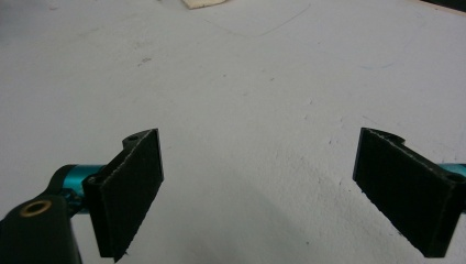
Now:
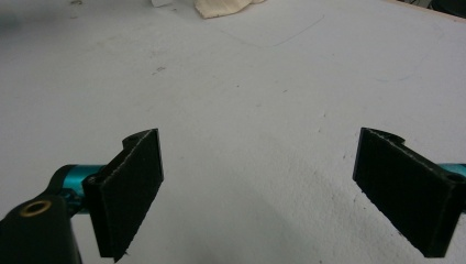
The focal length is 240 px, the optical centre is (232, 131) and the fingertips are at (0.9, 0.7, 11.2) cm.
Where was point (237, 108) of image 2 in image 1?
[225, 97]
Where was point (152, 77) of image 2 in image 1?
[137, 68]
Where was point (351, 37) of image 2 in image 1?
[336, 26]
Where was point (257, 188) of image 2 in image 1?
[245, 175]
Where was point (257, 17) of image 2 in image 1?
[243, 7]
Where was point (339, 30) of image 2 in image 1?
[324, 19]
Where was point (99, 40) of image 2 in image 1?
[81, 31]
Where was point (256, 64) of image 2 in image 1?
[243, 53]
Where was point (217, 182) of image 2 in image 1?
[205, 170]
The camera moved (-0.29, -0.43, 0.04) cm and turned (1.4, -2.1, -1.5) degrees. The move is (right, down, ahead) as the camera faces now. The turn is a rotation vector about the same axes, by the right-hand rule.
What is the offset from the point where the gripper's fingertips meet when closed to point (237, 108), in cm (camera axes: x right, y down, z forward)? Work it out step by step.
Match in image 1: (225, 97)
Lens distortion: small
With the camera's turn undone = (225, 97) rotated by (-1.4, 2.1, 1.5) degrees = (235, 103)
Shift in y = 103 - 108 = -5 px, too small to triangulate
Depth ~ 20.4 cm
Right of the camera = (x - centre x) * depth / focal length = (237 - 232) * 20.4 / 240 = 0.4 cm
Down from the camera = (y - centre y) * depth / focal length = (108 - 131) * 20.4 / 240 = -2.0 cm
Offset = (right, down, depth) - fingertips = (0.4, -2.0, 20.4) - (0.9, 0.7, 11.2) = (-0.5, -2.7, 9.2) cm
Would the fingertips close on that exact spot? no
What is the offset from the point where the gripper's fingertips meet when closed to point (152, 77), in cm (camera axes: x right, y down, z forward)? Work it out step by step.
Match in image 1: (137, 68)
Lens distortion: small
With the camera's turn undone = (137, 68) rotated by (-1.4, 2.1, 1.5) degrees = (149, 73)
Shift in y = 73 - 77 = -4 px, too small to triangulate
Depth ~ 23.2 cm
Right of the camera = (x - centre x) * depth / focal length = (152 - 232) * 23.2 / 240 = -7.7 cm
Down from the camera = (y - centre y) * depth / focal length = (77 - 131) * 23.2 / 240 = -5.2 cm
Offset = (right, down, depth) - fingertips = (-7.7, -5.2, 23.2) - (0.9, 0.7, 11.2) = (-8.6, -5.9, 12.0) cm
Would the fingertips close on that exact spot? no
